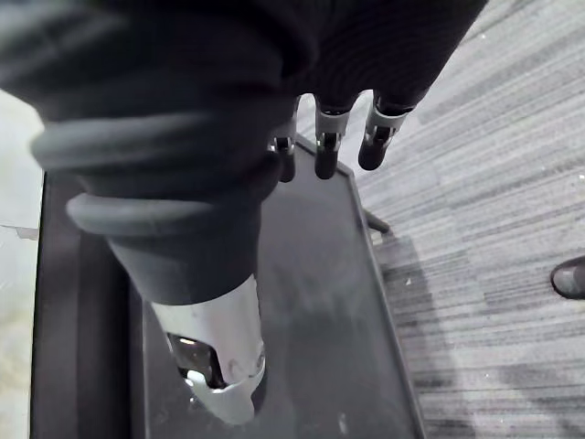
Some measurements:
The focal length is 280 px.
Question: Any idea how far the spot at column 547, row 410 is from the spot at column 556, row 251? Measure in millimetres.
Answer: 268

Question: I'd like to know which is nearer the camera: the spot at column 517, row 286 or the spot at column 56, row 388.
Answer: spot at column 56, row 388

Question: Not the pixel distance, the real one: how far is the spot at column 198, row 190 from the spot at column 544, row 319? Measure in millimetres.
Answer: 648

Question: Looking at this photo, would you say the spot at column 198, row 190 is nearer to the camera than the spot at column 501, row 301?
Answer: Yes

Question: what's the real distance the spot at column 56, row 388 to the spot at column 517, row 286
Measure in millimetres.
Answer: 649

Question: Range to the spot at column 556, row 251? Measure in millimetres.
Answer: 474

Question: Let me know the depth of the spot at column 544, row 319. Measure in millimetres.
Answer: 471

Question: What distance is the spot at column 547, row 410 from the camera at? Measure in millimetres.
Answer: 450

